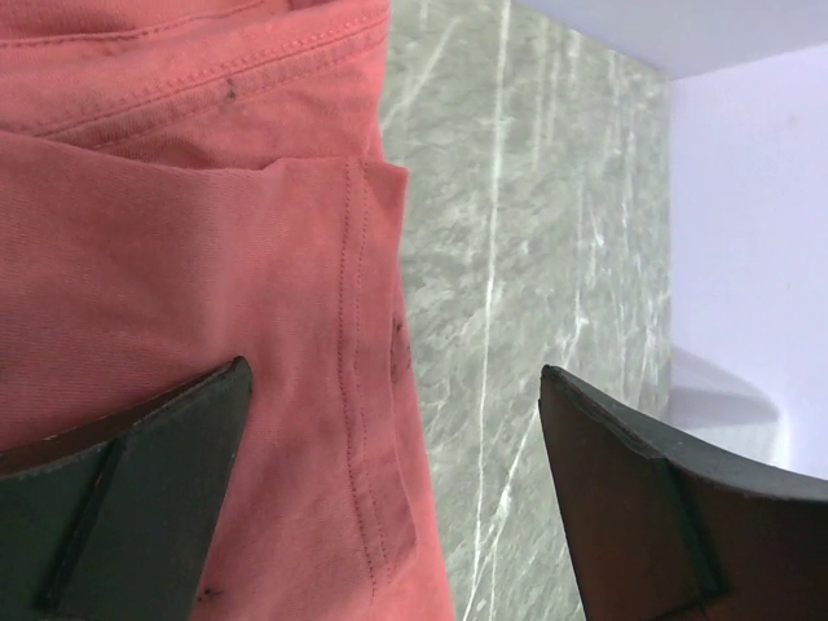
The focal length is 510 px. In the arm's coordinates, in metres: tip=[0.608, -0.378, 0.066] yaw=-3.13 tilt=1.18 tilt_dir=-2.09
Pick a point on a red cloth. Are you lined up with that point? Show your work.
Red cloth: at (202, 203)
Going straight down, the gripper lands at: (325, 368)
Gap right in the image ≈ -0.048 m
Gap up in the image ≈ 0.045 m
Image right, in the arm's axes = (cos(yaw), sin(yaw)) = (cos(-3.13), sin(-3.13)) = (-1.000, -0.012)
Image up, in the arm's axes = (-sin(yaw), cos(yaw)) = (0.012, -1.000)
Move = gap right * image right + gap up * image up = -0.048 * (-1.000, -0.012) + 0.045 * (0.012, -1.000) = (0.049, -0.044) m
Target = tip + move = (0.608, -0.378) + (0.049, -0.044) = (0.657, -0.422) m
Distance to move = sqrt(0.049^2 + (-0.044)^2) = 0.066 m
Lined up (within 0.02 m)? 0.066 >= 0.02, so no
